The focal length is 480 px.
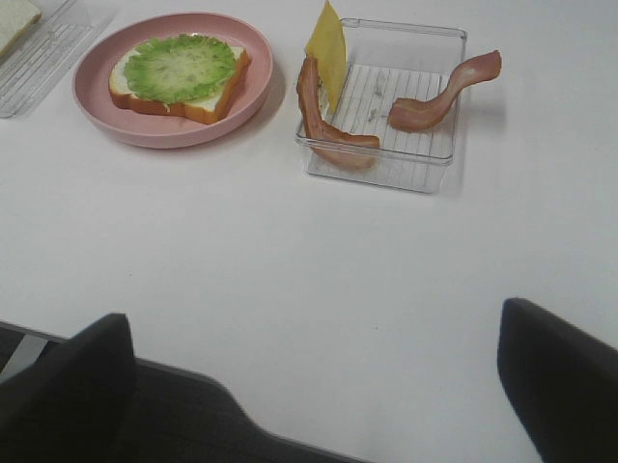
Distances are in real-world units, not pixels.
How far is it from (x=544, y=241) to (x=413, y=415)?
0.177 metres

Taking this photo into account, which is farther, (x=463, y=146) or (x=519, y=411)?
(x=463, y=146)

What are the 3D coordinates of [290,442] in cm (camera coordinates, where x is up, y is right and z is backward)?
(-14.4, -1.2, -30.5)

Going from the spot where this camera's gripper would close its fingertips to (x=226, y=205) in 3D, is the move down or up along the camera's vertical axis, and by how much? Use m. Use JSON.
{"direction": "up", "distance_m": 0.038}

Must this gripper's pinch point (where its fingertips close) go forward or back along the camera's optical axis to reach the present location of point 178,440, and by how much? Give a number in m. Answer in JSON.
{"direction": "forward", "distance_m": 0.188}

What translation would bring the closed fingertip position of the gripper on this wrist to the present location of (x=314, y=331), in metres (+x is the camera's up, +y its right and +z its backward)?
(-0.054, 0.004, -0.227)

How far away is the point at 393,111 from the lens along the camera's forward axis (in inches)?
18.32

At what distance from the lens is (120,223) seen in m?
0.414

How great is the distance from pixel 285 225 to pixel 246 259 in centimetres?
4.5

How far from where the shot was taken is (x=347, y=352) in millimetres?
337

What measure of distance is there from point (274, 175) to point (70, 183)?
187 millimetres

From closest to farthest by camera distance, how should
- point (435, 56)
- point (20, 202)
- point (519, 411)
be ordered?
point (519, 411) → point (20, 202) → point (435, 56)

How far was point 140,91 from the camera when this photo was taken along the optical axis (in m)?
0.472

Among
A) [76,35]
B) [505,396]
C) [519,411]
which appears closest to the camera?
[519,411]

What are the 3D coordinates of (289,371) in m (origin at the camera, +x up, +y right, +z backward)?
(-0.108, -0.013, -0.330)

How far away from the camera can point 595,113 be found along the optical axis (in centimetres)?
47.0

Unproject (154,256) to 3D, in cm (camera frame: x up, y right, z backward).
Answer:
(-3.5, -12.5, -39.2)

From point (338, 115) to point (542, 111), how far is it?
0.198 m

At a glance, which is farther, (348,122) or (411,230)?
(348,122)

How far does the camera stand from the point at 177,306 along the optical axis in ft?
1.195

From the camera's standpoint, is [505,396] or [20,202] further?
[20,202]

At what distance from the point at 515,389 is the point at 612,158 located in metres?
0.401

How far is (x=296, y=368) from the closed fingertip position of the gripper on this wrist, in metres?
0.224

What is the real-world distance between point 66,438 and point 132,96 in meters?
0.436

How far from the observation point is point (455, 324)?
0.346 m

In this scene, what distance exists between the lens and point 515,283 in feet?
1.195

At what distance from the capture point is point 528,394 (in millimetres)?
107
